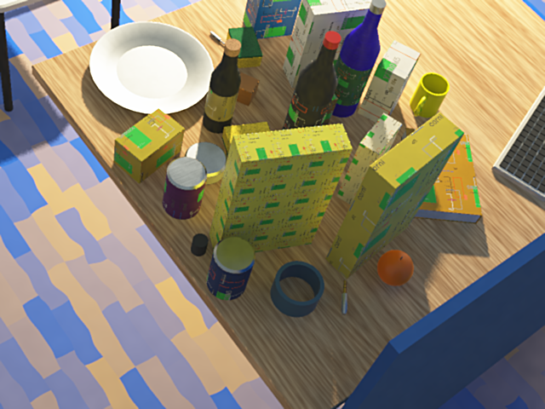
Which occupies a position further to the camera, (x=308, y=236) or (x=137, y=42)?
(x=137, y=42)

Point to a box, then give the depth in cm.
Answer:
(388, 81), 175.5 cm

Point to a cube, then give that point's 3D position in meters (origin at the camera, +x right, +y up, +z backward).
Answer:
(247, 89), at (-0.053, 0.242, -1.784)

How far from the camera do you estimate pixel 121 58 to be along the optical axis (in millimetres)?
1818

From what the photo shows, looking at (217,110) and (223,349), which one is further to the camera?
(223,349)

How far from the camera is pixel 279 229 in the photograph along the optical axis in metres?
1.568

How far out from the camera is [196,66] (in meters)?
1.835

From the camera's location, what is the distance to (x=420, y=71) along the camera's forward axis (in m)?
1.973

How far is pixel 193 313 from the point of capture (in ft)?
8.072

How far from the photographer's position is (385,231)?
5.145 ft

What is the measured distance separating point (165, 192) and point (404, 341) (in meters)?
0.650

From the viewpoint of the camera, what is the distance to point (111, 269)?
2.488 meters

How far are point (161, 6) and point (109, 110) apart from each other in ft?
4.855

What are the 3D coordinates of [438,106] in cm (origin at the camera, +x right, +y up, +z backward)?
(36.7, 21.5, -187.7)

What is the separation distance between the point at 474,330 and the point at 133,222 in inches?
54.67

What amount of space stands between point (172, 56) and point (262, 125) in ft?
0.897

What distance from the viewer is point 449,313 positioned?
1123 mm

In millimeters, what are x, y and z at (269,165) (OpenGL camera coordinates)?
(-5, 63, -1376)

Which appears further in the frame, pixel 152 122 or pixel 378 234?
pixel 152 122
